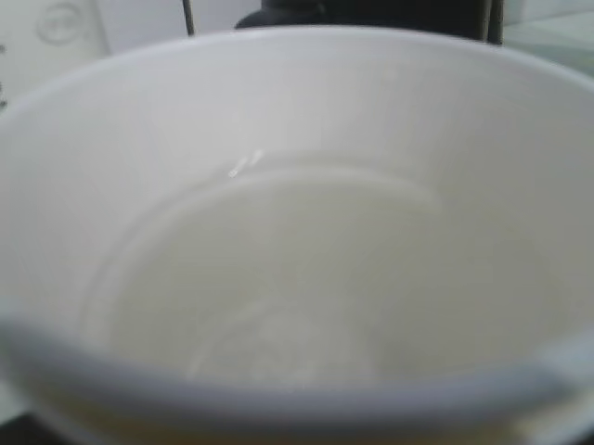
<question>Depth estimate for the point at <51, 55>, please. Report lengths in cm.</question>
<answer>About 9.3 centimeters.</answer>
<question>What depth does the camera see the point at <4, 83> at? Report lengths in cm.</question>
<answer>About 8.9 centimeters.</answer>
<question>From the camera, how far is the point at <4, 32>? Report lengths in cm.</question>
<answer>About 8.6 centimeters.</answer>
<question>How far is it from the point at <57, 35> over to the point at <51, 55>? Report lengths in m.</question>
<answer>About 0.004 meters.</answer>
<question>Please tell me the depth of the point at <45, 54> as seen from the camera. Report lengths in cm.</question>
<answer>About 9.2 centimeters.</answer>
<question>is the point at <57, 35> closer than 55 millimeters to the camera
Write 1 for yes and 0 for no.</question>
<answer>0</answer>
